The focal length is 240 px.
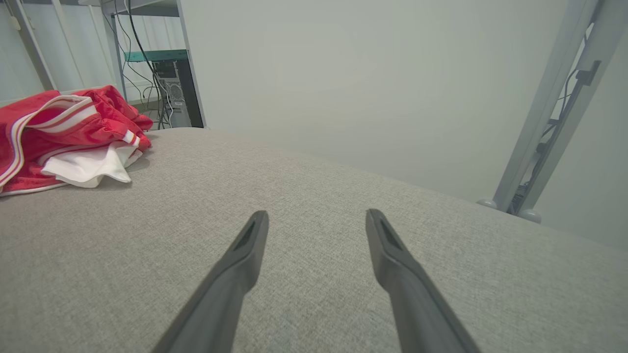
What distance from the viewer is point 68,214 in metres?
0.21

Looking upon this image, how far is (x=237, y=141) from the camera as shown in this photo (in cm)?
42.8

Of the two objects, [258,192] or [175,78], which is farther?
[175,78]

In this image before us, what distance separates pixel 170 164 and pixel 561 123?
59.8 cm

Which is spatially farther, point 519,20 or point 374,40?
point 374,40

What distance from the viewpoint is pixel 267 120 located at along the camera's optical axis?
29.69 inches

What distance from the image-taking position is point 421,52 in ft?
1.47

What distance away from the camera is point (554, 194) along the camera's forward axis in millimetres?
420

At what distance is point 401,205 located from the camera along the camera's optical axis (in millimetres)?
235

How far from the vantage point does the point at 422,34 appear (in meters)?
0.43

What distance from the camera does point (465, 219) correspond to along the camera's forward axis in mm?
217

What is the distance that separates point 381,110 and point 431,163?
0.520ft

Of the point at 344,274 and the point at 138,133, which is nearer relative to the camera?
the point at 344,274

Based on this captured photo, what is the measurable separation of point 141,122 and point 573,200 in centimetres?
74.4

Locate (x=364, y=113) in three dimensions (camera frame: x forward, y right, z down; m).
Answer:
(0.561, 0.118, -0.192)

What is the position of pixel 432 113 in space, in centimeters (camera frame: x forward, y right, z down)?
(48.0, 23.7, -16.5)

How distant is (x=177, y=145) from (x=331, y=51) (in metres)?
0.39

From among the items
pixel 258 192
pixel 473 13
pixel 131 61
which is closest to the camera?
pixel 258 192

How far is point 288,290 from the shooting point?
14.0 centimetres

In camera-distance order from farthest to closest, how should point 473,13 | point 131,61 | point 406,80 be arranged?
point 131,61, point 406,80, point 473,13

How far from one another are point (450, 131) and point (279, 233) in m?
0.44

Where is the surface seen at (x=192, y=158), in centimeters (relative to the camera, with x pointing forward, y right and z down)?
(33.0, -16.7, -5.1)

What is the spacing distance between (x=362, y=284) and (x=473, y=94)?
44.9cm
